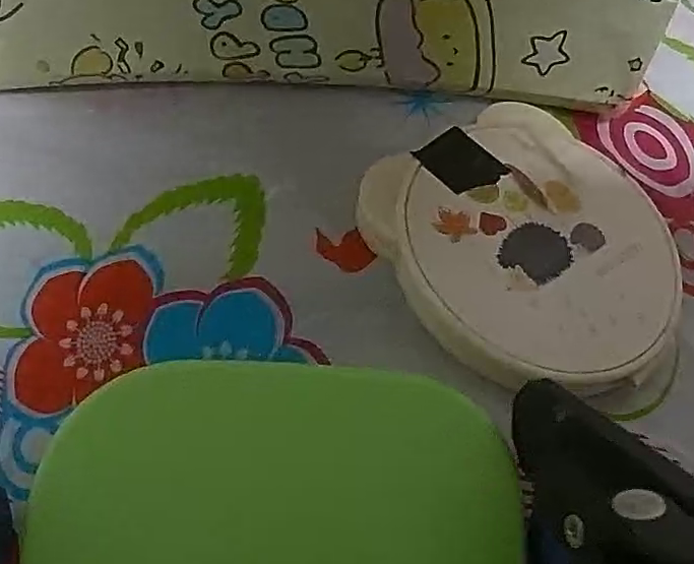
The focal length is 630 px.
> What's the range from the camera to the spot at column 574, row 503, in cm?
7.8 centimeters.
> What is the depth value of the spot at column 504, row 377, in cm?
12.8 centimeters.
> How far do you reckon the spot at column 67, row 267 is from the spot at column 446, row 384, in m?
0.090 meters.
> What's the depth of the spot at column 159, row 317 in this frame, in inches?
5.2 inches.
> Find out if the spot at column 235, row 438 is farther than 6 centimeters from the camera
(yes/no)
Yes.
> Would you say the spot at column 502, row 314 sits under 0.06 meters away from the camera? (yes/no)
No.
